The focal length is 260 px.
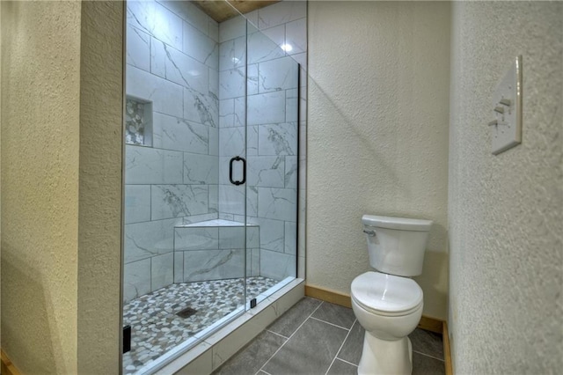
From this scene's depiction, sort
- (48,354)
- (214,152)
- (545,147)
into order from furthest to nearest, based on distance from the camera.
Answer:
(214,152) > (48,354) > (545,147)

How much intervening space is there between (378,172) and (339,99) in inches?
26.6

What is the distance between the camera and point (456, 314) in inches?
44.6

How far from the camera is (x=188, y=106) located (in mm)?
2551

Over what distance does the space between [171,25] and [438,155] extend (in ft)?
8.25

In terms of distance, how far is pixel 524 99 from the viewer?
0.39m

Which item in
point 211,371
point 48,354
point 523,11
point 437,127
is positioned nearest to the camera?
point 523,11

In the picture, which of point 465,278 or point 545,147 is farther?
point 465,278

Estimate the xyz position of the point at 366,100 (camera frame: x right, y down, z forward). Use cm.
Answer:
(66, -67, 199)

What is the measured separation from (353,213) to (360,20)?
1528mm

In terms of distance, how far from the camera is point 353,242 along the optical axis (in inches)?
81.1

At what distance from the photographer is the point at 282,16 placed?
2387 millimetres

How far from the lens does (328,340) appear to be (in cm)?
165

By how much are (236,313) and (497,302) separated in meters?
1.52

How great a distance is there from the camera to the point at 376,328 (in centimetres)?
128

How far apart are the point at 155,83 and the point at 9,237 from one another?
1.53 meters

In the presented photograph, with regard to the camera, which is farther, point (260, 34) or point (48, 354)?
point (260, 34)

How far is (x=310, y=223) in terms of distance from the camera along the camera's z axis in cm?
226

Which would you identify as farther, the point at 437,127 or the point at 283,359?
the point at 437,127

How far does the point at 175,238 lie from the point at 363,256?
1.69 metres

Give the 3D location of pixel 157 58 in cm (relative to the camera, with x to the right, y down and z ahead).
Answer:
(-110, -114, 225)

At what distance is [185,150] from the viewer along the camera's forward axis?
254 cm

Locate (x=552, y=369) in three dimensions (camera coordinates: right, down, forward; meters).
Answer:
(0.33, 0.22, 0.31)
